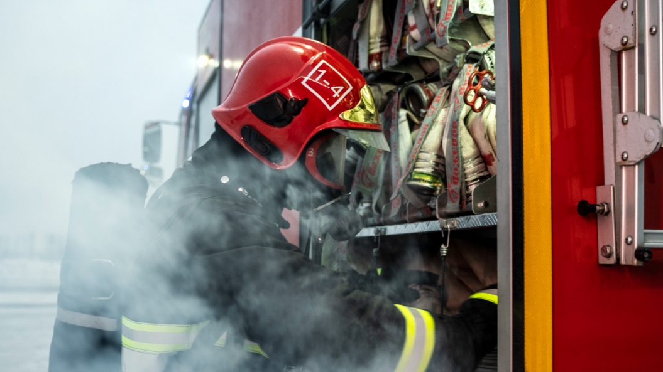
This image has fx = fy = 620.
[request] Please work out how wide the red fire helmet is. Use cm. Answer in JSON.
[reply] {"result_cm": 25}
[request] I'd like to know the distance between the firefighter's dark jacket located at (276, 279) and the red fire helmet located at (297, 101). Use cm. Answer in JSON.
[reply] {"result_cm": 45}
